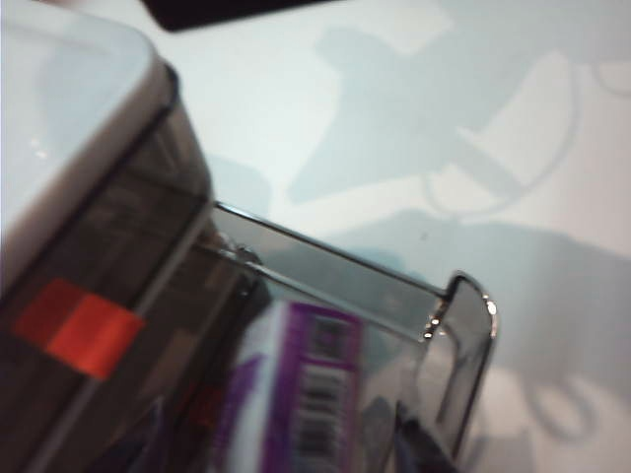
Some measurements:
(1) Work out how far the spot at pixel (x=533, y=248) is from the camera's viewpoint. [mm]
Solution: 247
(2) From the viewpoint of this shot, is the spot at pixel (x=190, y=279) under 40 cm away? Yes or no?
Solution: Yes
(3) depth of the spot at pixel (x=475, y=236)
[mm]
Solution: 252
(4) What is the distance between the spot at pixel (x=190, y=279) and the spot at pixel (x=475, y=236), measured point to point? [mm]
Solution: 160
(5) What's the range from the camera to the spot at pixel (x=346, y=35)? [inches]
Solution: 13.3
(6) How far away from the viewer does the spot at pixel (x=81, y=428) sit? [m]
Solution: 0.139
